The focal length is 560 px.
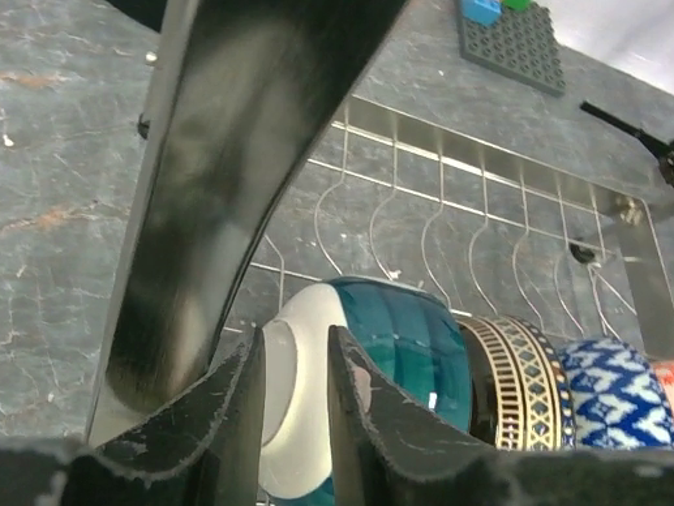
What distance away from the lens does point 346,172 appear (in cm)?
43.7

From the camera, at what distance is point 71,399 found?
28.2 cm

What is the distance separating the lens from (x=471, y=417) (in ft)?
0.73

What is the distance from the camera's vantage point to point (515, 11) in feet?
2.09

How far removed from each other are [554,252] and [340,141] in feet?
0.70

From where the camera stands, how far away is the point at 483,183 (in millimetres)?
500

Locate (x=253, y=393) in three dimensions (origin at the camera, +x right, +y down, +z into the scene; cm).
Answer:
(-1.8, 3.0, 11.8)

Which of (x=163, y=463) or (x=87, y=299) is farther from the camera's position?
(x=87, y=299)

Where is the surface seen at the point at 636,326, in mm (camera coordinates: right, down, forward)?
(264, 66, 513)

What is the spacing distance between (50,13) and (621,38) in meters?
0.63

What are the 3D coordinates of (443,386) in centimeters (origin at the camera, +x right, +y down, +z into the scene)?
(3.9, 5.0, 21.2)

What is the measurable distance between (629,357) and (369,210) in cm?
20.7

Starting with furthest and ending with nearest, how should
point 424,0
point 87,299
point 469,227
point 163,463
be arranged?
point 424,0 → point 469,227 → point 87,299 → point 163,463

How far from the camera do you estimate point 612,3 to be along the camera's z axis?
66.4cm

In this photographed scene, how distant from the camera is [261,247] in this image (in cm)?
37.4

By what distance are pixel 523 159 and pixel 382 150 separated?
0.15 meters

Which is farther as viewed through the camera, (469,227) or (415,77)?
(415,77)

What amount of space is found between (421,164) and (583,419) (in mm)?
263

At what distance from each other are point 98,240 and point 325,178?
17.2 centimetres

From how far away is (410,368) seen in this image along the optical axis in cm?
21.0

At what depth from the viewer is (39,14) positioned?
1.228 ft

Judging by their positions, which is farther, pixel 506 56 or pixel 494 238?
pixel 506 56

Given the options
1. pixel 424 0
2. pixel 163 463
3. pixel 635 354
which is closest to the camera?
pixel 163 463
